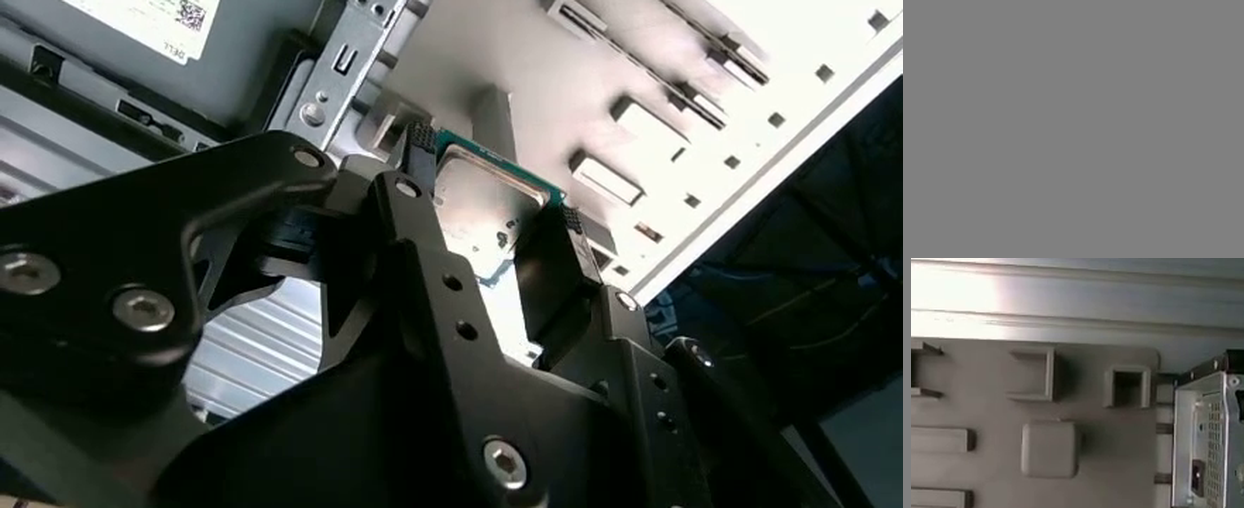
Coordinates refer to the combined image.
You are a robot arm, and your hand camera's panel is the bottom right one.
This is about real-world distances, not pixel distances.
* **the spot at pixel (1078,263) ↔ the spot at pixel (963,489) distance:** 20.1 cm
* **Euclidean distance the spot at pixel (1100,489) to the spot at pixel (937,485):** 12.7 cm
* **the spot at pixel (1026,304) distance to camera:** 41.8 cm
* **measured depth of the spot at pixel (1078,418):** 40.1 cm
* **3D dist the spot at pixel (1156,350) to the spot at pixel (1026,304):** 11.0 cm
